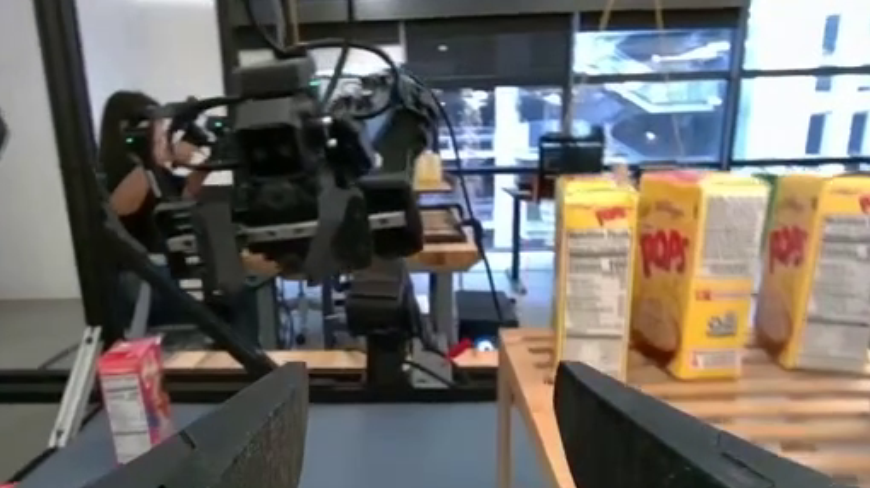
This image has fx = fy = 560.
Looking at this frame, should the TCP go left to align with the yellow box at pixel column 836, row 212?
no

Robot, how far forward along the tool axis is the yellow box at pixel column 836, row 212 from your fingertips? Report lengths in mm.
228 mm

